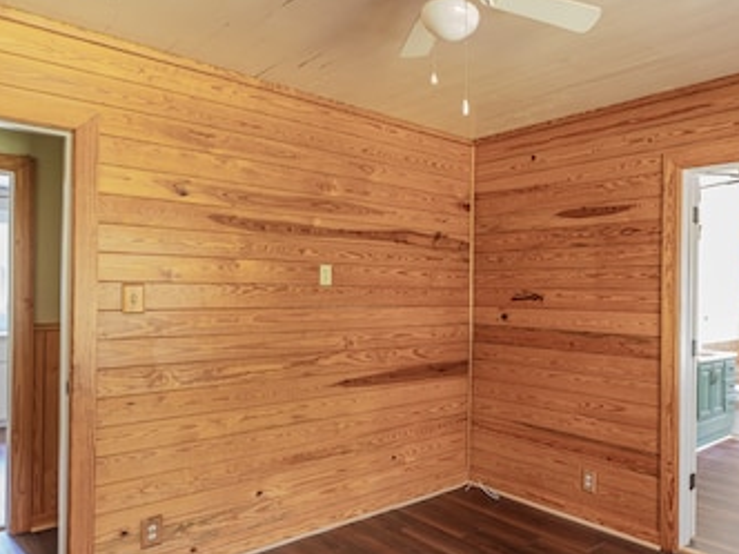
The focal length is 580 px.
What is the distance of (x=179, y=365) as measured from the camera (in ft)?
9.66

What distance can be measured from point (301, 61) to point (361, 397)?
1.88m

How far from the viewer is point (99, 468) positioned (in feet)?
9.04

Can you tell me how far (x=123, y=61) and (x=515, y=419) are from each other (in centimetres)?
288

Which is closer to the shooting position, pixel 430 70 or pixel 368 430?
pixel 430 70

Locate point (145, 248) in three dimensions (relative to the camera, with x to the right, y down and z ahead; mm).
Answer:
(-967, -125, 2867)

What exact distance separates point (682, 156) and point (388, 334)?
1.99 metres

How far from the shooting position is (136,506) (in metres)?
2.84

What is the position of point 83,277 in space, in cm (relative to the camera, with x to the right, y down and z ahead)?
(-116, 1, 273)

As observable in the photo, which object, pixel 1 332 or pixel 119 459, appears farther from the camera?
pixel 1 332

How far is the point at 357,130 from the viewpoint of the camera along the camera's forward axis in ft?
11.5

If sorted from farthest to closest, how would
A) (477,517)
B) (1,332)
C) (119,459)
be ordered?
(1,332), (477,517), (119,459)

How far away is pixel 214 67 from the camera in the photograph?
3.04m

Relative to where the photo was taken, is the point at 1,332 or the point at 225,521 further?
the point at 1,332

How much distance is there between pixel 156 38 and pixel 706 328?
5.55m

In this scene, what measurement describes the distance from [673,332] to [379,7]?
2.12 metres

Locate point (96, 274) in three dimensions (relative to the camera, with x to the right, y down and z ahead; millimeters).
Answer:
(-1125, -3, 2758)

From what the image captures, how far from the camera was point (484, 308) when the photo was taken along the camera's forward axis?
3918 mm

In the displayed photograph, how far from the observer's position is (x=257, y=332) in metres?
3.16

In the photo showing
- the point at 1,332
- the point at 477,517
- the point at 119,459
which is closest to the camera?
the point at 119,459

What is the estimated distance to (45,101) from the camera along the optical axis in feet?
8.75

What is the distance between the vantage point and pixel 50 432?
12.3ft

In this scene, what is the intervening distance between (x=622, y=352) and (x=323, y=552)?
1.94m
